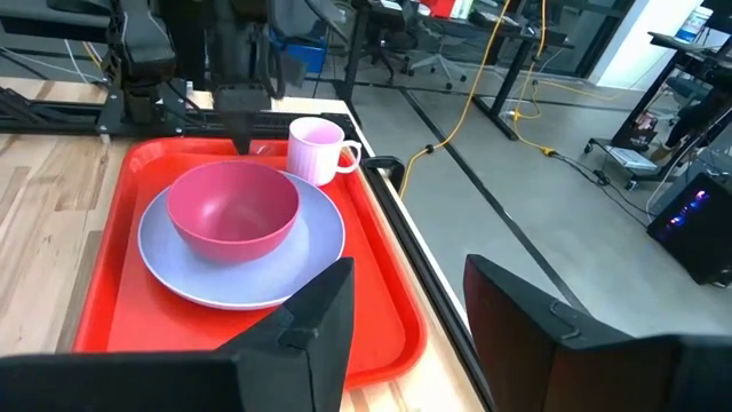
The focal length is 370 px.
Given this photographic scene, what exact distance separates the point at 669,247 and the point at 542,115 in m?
2.166

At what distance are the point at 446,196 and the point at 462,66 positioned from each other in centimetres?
278.1

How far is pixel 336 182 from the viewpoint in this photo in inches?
26.10

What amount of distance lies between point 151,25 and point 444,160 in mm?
2529

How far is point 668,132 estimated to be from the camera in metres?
3.569

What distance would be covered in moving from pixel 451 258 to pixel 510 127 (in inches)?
86.26

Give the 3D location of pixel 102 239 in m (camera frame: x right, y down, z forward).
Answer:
(-0.322, 0.038, 0.437)

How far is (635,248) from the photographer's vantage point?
2559 millimetres

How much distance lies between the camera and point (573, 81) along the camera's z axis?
5.342m

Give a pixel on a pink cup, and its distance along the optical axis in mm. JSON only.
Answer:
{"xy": [317, 150], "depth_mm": 580}

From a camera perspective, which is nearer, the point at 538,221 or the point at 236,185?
the point at 236,185

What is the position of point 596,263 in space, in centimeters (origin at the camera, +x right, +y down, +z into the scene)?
(140.6, 35.3, 232.5)

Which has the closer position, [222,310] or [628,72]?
[222,310]

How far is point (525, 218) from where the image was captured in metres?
2.548

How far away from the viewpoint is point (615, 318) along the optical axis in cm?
198.2

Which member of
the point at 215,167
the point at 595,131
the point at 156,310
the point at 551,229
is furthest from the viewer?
the point at 595,131

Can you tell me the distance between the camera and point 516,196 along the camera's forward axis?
8.988 ft

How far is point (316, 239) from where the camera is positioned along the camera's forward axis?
528 millimetres
